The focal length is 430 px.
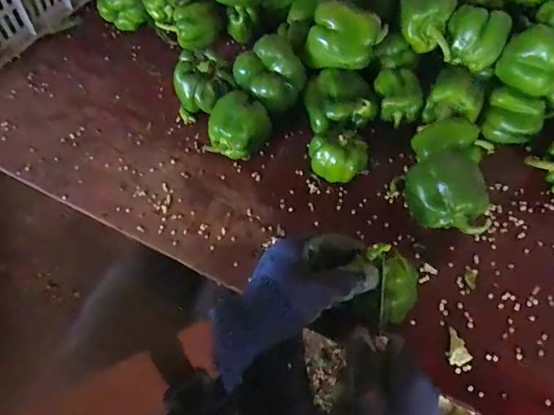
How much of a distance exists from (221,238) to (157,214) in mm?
84

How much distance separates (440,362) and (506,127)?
0.293m

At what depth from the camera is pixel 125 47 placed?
28.57 inches

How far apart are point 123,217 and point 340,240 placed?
0.262 metres

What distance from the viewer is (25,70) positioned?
697 mm

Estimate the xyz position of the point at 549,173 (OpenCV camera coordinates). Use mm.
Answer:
(307, -39, 494)

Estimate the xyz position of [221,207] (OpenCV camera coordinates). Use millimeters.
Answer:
(-67, 0, 510)

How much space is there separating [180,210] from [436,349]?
12.35 inches

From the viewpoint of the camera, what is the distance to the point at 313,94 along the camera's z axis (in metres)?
0.534

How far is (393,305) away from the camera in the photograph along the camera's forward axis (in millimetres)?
390

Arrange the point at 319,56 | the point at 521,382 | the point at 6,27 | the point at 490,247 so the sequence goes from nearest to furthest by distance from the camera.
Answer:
the point at 521,382, the point at 490,247, the point at 319,56, the point at 6,27

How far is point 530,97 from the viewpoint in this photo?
20.19 inches

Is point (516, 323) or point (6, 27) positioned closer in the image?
point (516, 323)

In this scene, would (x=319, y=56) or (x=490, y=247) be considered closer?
(x=490, y=247)

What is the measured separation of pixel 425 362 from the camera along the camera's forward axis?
0.413 meters

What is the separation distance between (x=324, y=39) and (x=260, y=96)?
104 mm

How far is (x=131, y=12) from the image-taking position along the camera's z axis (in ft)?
2.253

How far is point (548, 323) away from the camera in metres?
0.431

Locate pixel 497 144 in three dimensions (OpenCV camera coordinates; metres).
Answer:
(0.271, -0.078, 0.537)

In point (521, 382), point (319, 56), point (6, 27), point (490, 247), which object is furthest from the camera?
point (6, 27)

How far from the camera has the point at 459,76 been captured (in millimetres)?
523

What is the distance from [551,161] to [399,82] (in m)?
0.191

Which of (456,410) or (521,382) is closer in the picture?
(521,382)
